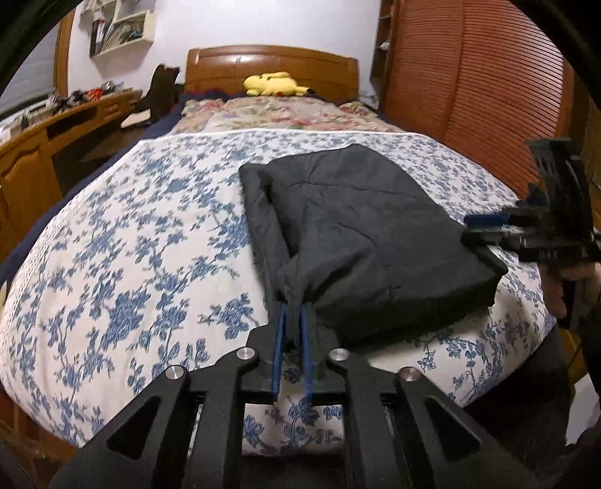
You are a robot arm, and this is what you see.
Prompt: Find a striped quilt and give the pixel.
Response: striped quilt not found

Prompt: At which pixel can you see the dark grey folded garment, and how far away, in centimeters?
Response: (x=357, y=233), 18.0 cm

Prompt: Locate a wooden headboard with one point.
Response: (x=271, y=62)

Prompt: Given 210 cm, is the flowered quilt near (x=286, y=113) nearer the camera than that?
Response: yes

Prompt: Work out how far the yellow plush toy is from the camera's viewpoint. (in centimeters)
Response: 131.9 cm

